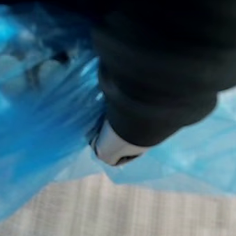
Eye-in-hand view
Which is further into the scene, the point at 95,193 or the blue bag at 15,127? -> the point at 95,193
Tell me how far into the scene the point at 78,106 sits, measured from the camera. Use centimeters. -> 8.3cm
Guess how far the point at 115,162 is from the lens. Use centimeters. -> 9.3cm
Can you tell me which is farther away, the point at 26,119 or the point at 8,229? -> the point at 8,229
Are the camera and the point at 183,118 separated by more than 5cm? Write 1 for yes and 0 for no. -> 1
Let me know the depth of the point at 228,229. Use centimeters. -> 89.4cm
